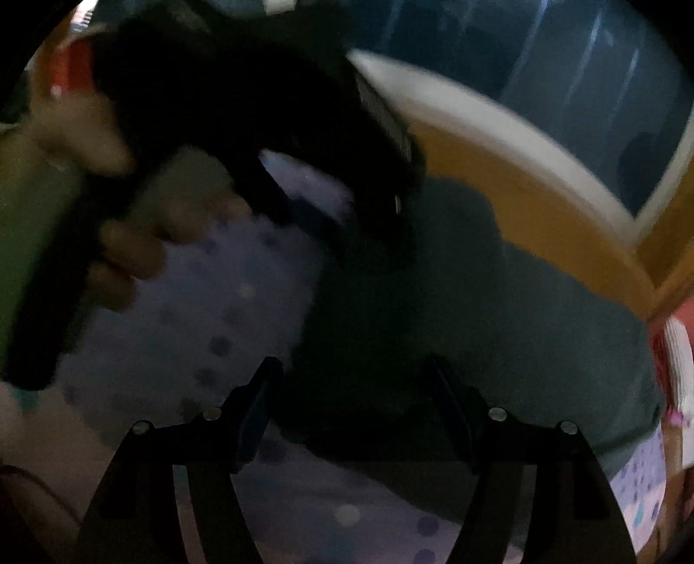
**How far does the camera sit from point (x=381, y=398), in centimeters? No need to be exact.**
11cm

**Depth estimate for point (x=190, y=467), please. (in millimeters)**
53mm

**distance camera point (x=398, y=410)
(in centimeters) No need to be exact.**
11cm

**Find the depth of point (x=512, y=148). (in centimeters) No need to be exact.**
24cm

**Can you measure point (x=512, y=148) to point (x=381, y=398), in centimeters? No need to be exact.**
32cm

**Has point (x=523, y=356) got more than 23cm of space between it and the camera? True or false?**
false

